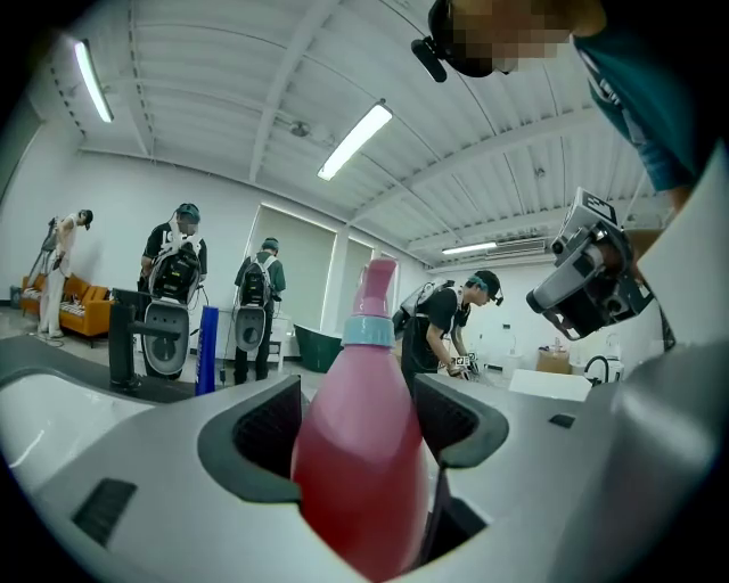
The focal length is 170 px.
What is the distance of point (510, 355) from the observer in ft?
9.866

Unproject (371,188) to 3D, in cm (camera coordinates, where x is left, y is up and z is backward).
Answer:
(-12.1, 175.0, -267.5)

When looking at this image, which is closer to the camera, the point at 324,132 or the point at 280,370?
the point at 324,132

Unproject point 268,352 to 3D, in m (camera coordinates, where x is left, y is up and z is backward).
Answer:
(1.191, -0.760, -1.898)

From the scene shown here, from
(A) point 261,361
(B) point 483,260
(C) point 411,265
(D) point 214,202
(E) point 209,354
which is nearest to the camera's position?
(E) point 209,354

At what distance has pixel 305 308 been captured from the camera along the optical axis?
3.289 metres

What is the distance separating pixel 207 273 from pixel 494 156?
436.8 centimetres

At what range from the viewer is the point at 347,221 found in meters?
3.500

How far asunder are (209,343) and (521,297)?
527.9 centimetres

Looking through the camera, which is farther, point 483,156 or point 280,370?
point 280,370

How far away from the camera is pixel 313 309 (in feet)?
11.160

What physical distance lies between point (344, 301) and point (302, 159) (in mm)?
2810

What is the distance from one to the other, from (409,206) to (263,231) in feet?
9.019

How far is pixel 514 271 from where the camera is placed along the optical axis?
3644mm

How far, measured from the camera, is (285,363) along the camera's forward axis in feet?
8.565

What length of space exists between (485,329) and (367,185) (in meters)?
4.496

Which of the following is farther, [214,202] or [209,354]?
[214,202]

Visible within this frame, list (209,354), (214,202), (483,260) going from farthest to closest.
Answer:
(483,260) > (214,202) > (209,354)

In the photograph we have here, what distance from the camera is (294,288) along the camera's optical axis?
3140mm

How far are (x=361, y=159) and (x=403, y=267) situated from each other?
3396mm

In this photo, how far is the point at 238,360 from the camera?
162.8 centimetres

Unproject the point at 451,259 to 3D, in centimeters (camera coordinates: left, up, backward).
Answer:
(-273.8, 101.2, -505.0)

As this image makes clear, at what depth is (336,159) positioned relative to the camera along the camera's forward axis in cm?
168.9
